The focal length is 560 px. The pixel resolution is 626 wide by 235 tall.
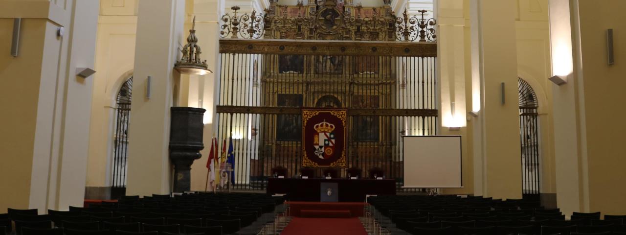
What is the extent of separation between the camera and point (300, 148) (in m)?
24.3

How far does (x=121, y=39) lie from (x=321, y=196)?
8.53 metres

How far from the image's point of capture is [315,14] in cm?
1892

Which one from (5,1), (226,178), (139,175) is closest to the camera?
(5,1)

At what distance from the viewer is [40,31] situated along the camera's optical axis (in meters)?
9.15

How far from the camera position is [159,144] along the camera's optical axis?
14.1 metres

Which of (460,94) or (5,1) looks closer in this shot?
(5,1)

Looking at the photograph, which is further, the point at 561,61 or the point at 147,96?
the point at 147,96

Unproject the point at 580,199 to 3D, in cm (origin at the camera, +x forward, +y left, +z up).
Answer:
(937, -448, -138)

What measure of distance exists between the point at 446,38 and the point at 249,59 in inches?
315

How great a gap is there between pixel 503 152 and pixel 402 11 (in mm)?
13213

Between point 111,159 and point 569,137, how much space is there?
1410 centimetres

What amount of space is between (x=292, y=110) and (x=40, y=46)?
1004 centimetres

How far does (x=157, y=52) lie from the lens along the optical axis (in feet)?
47.2

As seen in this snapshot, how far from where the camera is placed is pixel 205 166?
58.9ft

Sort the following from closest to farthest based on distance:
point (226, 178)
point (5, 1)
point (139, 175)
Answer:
point (5, 1) < point (139, 175) < point (226, 178)

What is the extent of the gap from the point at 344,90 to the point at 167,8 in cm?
1228

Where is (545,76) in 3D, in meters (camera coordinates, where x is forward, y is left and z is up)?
(18.56, -7.72, 1.36)

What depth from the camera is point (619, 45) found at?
30.3ft

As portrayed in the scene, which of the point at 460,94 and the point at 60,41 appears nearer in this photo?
the point at 60,41

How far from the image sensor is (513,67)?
14.3 m

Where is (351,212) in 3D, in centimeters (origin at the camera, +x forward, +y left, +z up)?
(1592, -111, -270)

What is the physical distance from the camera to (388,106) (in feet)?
82.3
